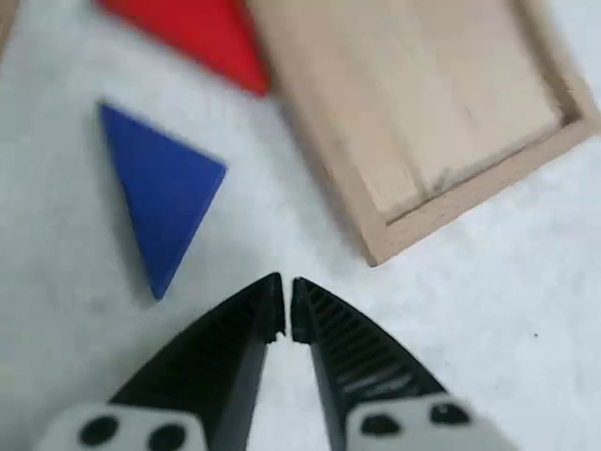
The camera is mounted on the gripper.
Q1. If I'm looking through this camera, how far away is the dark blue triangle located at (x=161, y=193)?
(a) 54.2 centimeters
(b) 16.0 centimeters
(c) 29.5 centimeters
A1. (b)

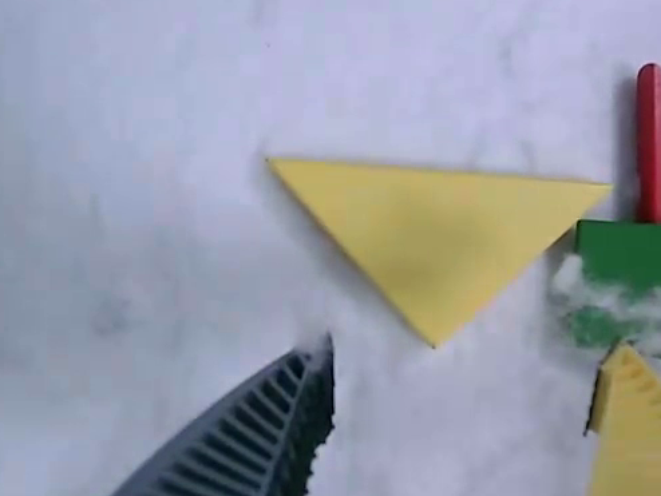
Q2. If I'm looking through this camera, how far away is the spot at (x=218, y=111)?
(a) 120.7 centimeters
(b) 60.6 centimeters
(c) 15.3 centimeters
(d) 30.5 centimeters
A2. (c)

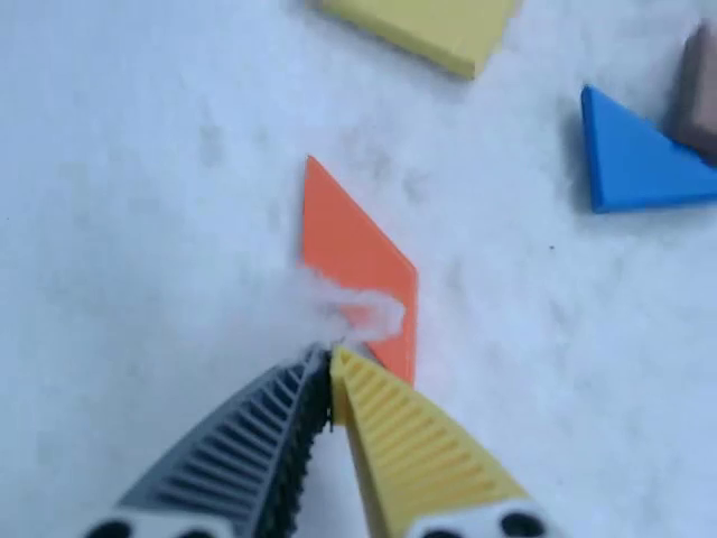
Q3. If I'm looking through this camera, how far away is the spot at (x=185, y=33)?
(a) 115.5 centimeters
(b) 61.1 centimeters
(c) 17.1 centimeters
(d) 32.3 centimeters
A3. (c)

